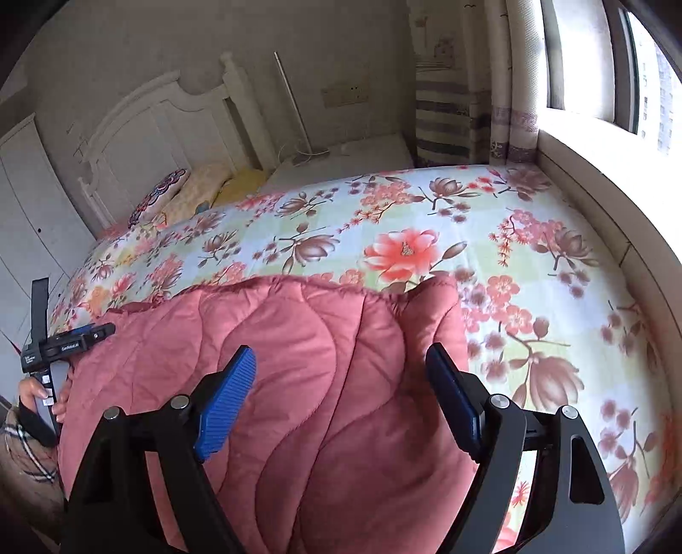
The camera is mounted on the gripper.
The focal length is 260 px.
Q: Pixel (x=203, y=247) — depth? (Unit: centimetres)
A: 37.4
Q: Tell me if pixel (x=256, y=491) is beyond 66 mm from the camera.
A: Yes.
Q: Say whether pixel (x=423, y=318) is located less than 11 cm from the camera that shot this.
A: No.
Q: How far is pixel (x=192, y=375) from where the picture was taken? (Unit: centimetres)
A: 14.2
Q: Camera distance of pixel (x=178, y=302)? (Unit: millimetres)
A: 192
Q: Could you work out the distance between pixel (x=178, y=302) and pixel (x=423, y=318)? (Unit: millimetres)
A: 191
